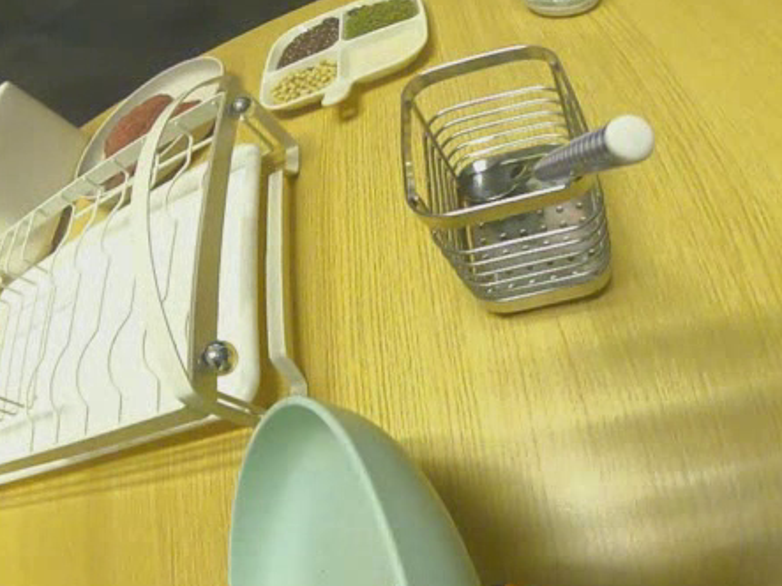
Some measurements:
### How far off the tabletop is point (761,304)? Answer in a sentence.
Relative to the tabletop, the height of point (761,304) is 0.0 cm.

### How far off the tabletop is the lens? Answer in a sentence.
The camera is 25.4 cm above the tabletop.

